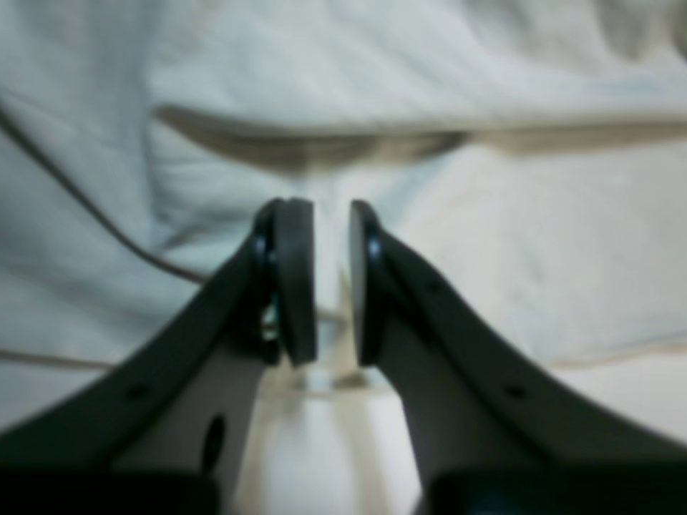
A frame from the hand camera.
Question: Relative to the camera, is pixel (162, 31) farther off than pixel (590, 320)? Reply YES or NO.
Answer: NO

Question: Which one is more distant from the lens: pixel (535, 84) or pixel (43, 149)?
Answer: pixel (535, 84)

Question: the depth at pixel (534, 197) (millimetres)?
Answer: approximately 175 millimetres

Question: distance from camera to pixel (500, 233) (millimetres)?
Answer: approximately 175 millimetres

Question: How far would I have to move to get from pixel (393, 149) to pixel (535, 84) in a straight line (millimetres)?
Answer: approximately 65 millimetres

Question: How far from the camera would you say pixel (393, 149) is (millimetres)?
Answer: approximately 168 millimetres

